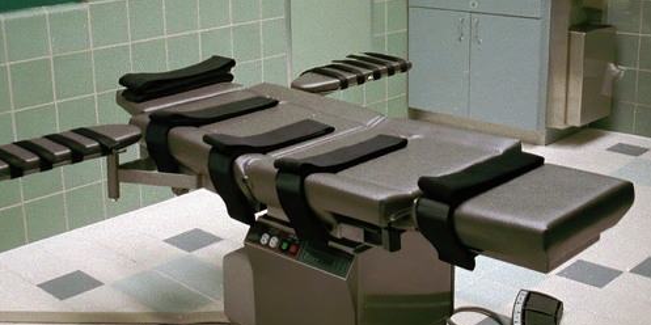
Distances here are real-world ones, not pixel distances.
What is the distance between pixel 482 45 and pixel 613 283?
204cm

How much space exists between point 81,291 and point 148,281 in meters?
0.26

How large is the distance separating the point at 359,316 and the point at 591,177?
2.43 feet

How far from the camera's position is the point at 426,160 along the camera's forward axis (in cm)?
241

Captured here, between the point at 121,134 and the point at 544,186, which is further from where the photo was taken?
the point at 121,134

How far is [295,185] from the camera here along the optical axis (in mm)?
2252

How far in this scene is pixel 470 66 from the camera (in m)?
5.19

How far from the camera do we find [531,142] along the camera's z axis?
17.0ft

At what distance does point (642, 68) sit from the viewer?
510cm

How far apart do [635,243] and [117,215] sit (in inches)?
92.1

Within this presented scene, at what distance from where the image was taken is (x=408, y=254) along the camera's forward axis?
262cm

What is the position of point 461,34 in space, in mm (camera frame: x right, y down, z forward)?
(798, -748, 5178)

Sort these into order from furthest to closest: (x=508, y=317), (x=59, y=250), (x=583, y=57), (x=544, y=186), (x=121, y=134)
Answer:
(x=583, y=57) → (x=59, y=250) → (x=508, y=317) → (x=121, y=134) → (x=544, y=186)

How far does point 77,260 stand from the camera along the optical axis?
12.2ft

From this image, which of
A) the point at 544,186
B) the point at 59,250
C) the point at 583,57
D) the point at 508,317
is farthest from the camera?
the point at 583,57

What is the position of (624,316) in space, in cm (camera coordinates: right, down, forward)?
(106, 54, 315)

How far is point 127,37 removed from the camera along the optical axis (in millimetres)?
4051

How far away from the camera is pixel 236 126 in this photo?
2.79 metres

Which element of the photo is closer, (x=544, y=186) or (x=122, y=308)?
(x=544, y=186)

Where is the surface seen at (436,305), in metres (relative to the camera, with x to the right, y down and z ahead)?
(0.35, 0.45, 2.77)

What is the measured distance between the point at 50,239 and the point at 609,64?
10.6ft

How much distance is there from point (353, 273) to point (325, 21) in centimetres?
268

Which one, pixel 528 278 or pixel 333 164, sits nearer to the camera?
pixel 333 164
